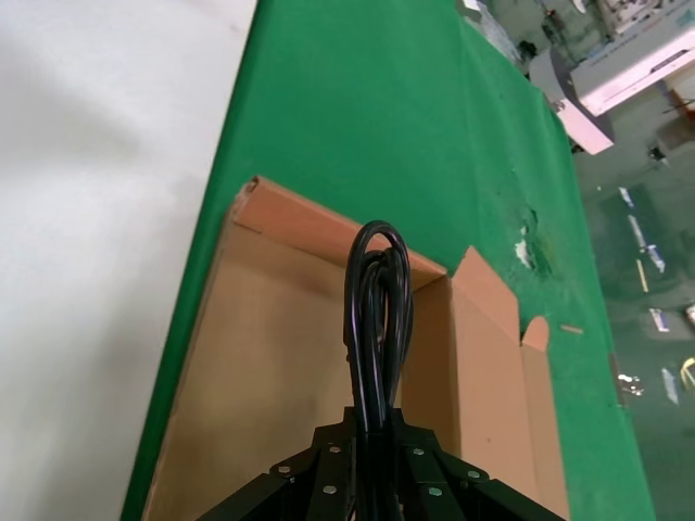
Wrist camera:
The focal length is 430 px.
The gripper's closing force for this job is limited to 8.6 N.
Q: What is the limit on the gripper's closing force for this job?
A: The closing force is limited to 8.6 N.
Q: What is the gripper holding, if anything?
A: The gripper is holding a bundled black cable.
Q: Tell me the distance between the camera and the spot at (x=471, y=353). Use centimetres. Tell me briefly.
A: 34.5 cm, roughly.
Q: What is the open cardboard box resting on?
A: A green surface
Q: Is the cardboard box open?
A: Yes, it is open
